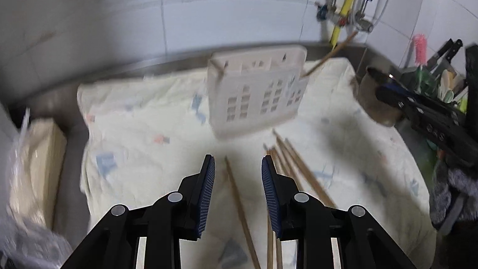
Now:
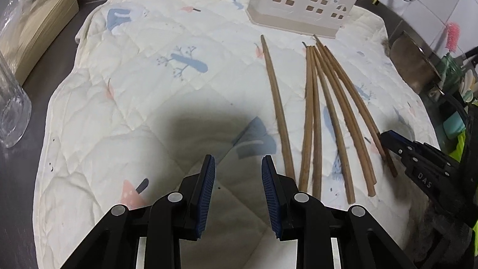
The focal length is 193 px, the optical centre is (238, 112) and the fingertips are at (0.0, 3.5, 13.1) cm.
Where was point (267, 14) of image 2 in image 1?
[227, 129]
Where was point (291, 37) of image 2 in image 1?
[252, 142]
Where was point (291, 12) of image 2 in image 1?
[247, 121]
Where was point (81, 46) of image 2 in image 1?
[89, 199]
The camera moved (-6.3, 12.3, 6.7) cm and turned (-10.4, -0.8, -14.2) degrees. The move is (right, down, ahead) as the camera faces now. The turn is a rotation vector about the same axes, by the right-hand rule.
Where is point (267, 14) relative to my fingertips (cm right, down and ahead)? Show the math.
Match in image 1: (227, 129)
Lens distortion: too large to triangulate
Depth by eye ≈ 27.9 cm
Right of the camera ≈ 4.7 cm
Down from the camera ≈ -15.7 cm
Offset = (right, down, depth) - fingertips = (4.7, -15.7, 27.9) - (0.0, 3.5, 13.1) = (4.7, -19.2, 14.8) cm
If I closed now, would that point be between the fingertips? no
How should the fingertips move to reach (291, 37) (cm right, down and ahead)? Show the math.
Match in image 1: (252, 142)
Lens distortion: too large to triangulate
Depth by eye ≈ 29.5 cm
Right of the camera ≈ 8.9 cm
Down from the camera ≈ -12.4 cm
Offset = (right, down, depth) - fingertips = (8.9, -12.4, 29.5) - (0.0, 3.5, 13.1) = (8.9, -15.9, 16.4) cm
If I closed now, would that point be between the fingertips? no
